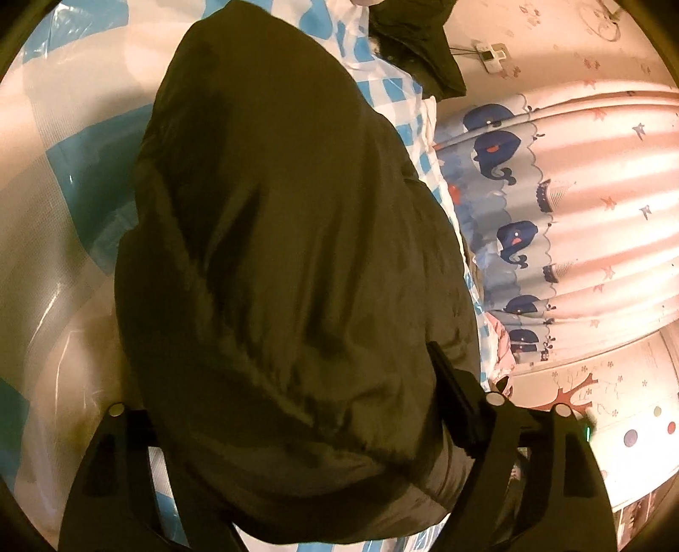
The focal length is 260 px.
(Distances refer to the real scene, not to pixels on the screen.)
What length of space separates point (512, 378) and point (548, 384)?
1.071 ft

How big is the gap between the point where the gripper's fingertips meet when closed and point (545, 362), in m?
2.07

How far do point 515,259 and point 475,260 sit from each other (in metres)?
0.24

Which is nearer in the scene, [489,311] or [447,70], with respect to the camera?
[447,70]

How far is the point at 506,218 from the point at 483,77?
65.9 centimetres

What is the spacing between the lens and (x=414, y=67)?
51.2 cm

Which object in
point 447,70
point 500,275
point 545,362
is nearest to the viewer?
point 447,70

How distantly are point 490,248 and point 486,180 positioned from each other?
299mm

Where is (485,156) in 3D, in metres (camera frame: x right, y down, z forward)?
(0.610, -0.502, 0.878)

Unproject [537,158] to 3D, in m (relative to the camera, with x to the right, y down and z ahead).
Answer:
(0.839, -0.502, 0.785)

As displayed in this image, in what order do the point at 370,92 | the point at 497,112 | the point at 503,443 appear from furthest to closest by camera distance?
1. the point at 497,112
2. the point at 370,92
3. the point at 503,443

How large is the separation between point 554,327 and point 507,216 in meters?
0.86

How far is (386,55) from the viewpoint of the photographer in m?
0.51

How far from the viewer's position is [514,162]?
0.84m

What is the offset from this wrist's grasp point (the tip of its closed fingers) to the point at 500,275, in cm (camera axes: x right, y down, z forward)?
(81.8, -4.3, 101.7)

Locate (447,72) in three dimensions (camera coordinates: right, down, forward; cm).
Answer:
(34.3, -64.1, 58.1)

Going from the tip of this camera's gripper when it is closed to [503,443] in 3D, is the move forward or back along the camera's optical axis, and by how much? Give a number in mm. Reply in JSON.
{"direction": "back", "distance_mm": 79}

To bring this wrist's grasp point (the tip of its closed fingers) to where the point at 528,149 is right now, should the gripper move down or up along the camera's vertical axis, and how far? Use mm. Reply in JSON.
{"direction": "up", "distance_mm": 569}

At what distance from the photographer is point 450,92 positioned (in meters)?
0.67

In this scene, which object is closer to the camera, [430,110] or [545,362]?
[430,110]

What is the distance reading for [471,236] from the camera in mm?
1076

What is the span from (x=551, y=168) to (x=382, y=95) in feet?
2.98

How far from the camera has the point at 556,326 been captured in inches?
47.12

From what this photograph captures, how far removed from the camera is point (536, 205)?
0.89 m

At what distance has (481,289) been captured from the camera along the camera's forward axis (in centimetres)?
103.5

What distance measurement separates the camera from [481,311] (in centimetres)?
89.9

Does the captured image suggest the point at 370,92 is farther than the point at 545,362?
No
